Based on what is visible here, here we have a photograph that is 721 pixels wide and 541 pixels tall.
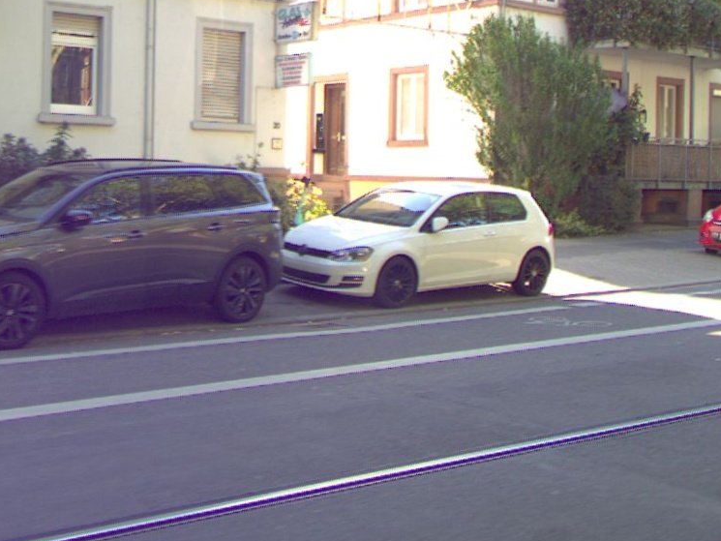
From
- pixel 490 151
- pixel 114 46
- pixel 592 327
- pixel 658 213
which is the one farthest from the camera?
pixel 658 213

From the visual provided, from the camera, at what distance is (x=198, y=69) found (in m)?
17.5

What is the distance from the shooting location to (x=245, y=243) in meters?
10.7

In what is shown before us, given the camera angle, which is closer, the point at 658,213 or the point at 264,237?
the point at 264,237

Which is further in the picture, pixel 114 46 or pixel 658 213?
pixel 658 213

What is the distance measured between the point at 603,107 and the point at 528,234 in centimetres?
1032

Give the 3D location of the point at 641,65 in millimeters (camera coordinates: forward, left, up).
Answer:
(27600, -7358, 5375)

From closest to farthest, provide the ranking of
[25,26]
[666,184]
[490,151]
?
[25,26] < [490,151] < [666,184]

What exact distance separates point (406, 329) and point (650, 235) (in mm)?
13407

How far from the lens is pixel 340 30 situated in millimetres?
26527

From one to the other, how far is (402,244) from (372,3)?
34.2ft

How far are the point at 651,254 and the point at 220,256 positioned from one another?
10546mm

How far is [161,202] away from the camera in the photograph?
1050 cm

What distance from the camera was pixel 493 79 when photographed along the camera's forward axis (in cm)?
2144

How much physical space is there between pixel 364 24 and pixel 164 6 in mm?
10077

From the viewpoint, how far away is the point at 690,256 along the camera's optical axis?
1863 centimetres

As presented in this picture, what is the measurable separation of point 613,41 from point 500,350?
1839 centimetres

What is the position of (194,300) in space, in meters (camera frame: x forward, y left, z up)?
(10.86, 1.89, -0.35)

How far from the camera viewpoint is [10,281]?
27.2 ft

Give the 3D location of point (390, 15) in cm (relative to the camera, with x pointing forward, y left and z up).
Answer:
(2160, -67, 547)

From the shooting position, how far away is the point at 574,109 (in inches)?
871

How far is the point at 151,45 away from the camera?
1651 cm

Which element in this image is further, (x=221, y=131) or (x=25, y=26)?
(x=221, y=131)
